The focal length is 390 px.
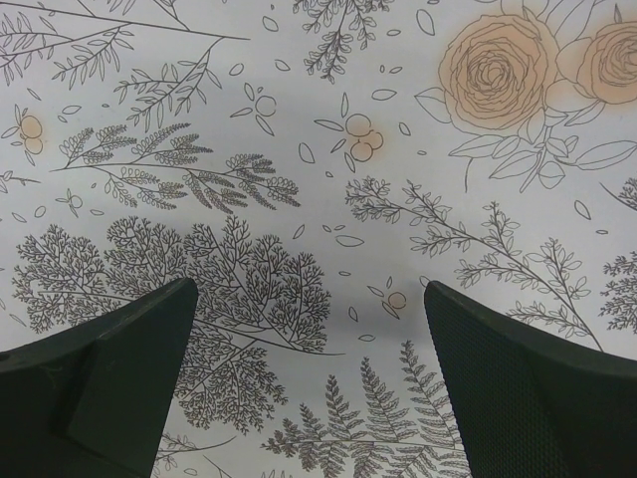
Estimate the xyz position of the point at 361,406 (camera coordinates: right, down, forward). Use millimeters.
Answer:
(23, 74, 176)

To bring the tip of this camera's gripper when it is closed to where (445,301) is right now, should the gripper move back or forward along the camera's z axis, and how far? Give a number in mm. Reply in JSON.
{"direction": "back", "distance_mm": 22}

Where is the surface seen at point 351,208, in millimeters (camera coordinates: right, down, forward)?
(16, -14, 156)

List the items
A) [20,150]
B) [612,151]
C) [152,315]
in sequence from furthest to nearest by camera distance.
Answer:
[20,150]
[612,151]
[152,315]

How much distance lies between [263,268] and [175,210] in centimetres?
4.5

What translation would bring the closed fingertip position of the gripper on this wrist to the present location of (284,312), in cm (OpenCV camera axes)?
(-1.0, 1.2, 2.1)

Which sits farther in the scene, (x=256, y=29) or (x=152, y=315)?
(x=256, y=29)

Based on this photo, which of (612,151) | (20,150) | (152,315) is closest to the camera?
(152,315)

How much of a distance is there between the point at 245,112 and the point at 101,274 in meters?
0.101

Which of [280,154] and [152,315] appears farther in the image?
[280,154]

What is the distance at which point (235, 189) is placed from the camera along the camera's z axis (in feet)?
0.529

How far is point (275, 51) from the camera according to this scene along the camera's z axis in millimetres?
147

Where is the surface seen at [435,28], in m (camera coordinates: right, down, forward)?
(0.044, -0.076, 0.137)

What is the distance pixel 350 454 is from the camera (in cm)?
18.2

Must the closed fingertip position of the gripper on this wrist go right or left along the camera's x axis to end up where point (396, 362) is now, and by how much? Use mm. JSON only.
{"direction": "right", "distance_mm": 39}

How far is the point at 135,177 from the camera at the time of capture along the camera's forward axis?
167 millimetres

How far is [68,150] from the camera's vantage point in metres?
0.169

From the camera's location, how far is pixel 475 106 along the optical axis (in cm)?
14.1

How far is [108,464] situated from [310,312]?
0.310 ft

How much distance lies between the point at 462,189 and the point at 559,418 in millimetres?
96

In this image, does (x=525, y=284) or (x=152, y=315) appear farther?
(x=525, y=284)

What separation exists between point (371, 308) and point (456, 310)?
0.051 metres

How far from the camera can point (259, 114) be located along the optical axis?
15.3cm

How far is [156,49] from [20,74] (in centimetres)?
6.4

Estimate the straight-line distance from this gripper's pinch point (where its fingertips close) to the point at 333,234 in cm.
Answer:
2.6

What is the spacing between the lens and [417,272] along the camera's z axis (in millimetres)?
158

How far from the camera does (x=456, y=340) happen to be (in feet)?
0.384
